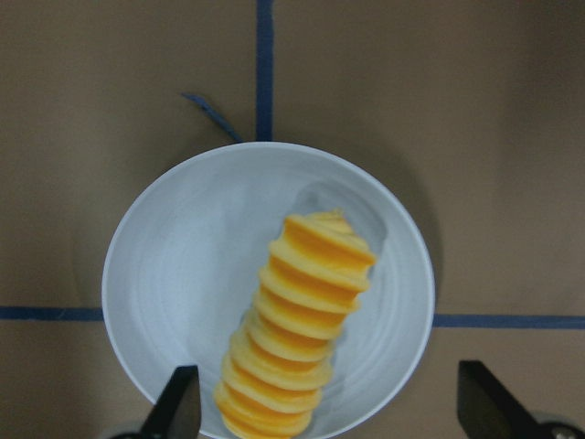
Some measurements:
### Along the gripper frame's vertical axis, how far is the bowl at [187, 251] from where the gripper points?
up 25 millimeters

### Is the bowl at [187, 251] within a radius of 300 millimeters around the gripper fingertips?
yes

